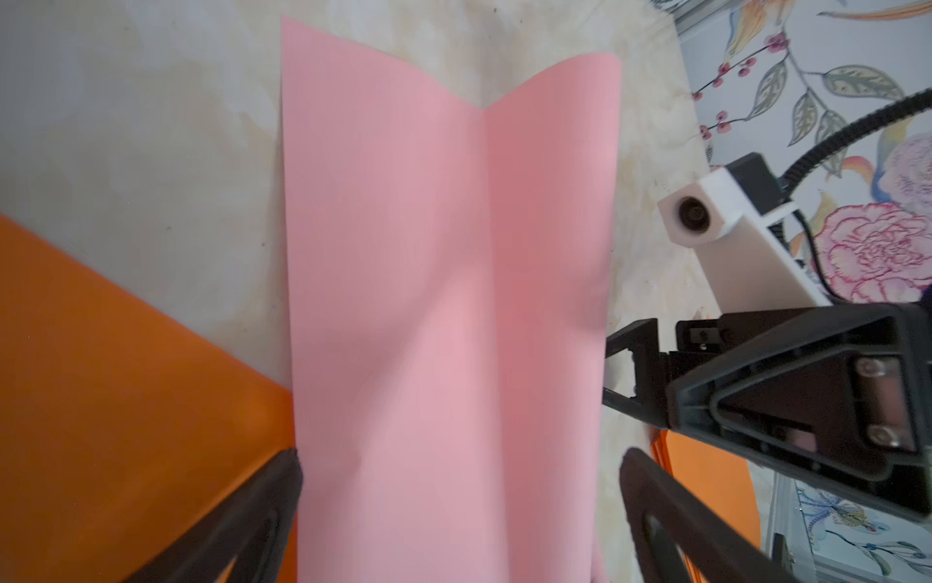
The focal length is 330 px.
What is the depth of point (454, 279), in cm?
14.9
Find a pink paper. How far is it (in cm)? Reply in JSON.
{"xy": [448, 203], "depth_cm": 15.4}
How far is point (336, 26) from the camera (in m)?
0.136
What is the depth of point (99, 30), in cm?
9.1
